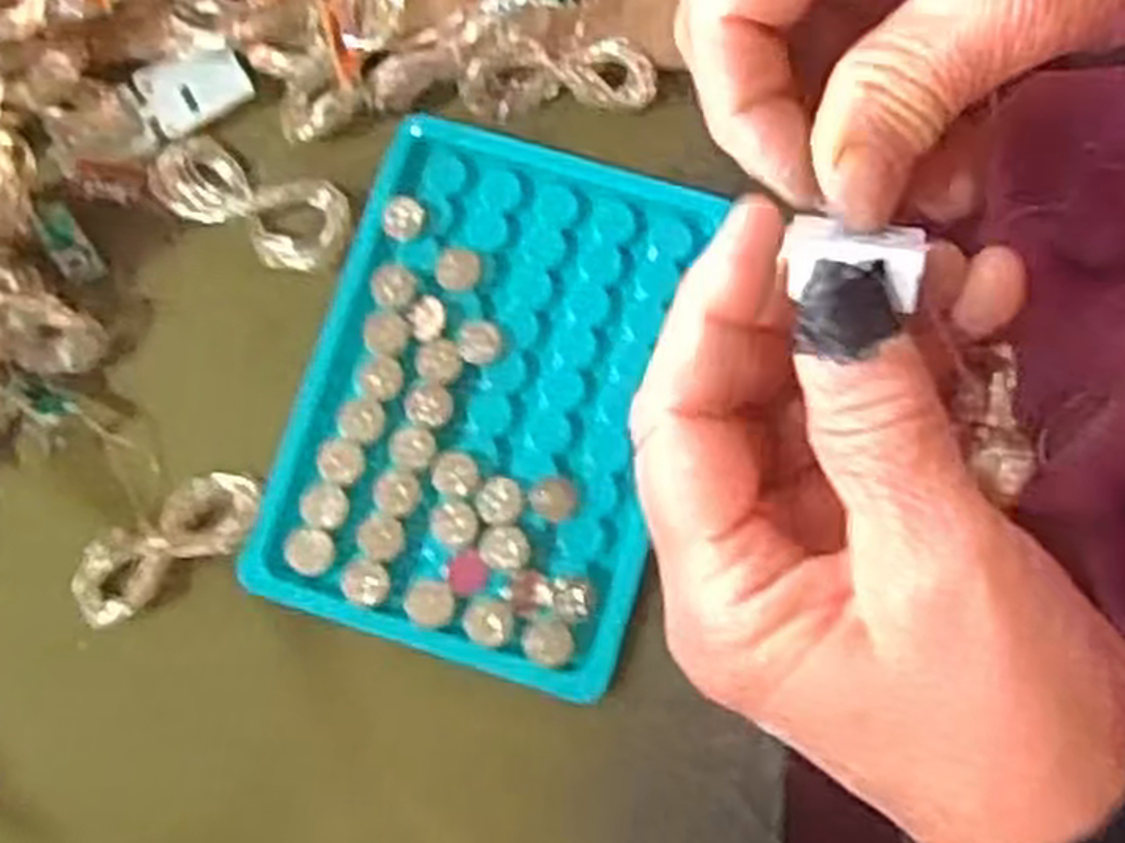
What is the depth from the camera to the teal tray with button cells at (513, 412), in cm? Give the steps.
Edges: (579, 156), (420, 653)
Actual size parallel to the image plane ≈ 13.3 cm
Size in pixels = √((579 − 420)² + (653 − 156)²) = 522 px
Focal length ≈ 1230 px
Depth = focal length × actual size / size in pixels = 1230 × 13.3 / 522 = 31.3 cm
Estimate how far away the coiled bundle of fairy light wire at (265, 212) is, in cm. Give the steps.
Edges: (149, 168), (346, 243)
Actual size parallel to the image plane ≈ 5.6 cm
Size in pixels = √((346 − 149)² + (243 − 168)²) = 211 px
Depth = focal length × actual size / size in pixels = 1230 × 5.6 / 211 = 32.6 cm
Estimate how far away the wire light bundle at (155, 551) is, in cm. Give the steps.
Edges: (75, 604), (261, 487)
Actual size parallel to the image plane ≈ 5.5 cm
Size in pixels = √((261 − 75)² + (604 − 487)²) = 220 px
Depth = focal length × actual size / size in pixels = 1230 × 5.5 / 220 = 30.8 cm
